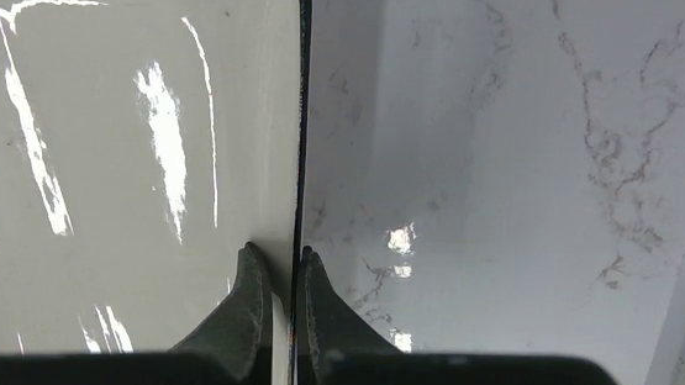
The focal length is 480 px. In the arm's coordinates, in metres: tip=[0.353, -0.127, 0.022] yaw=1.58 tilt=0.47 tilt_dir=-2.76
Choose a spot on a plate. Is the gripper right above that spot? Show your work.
Plate: at (87, 147)
Spot straight below the gripper: (295, 245)
Gap right in the picture ≈ -0.068 m
Gap up in the picture ≈ 0.031 m
Picture right, in the arm's axes = (cos(yaw), sin(yaw)) = (cos(1.58), sin(1.58)) = (-0.009, 1.000)
Picture up, in the arm's axes = (-sin(yaw), cos(yaw)) = (-1.000, -0.009)
Move = gap right × picture right + gap up × picture up = -0.068 × (-0.009, 1.000) + 0.031 × (-1.000, -0.009) = (-0.030, -0.068) m
Target = tip + move = (0.353, -0.127) + (-0.030, -0.068) = (0.323, -0.195) m
Distance to move = √((-0.030)² + (-0.068)²) = 0.074 m
Lined up (within 0.02 m)? 0.074 ≥ 0.02, so no
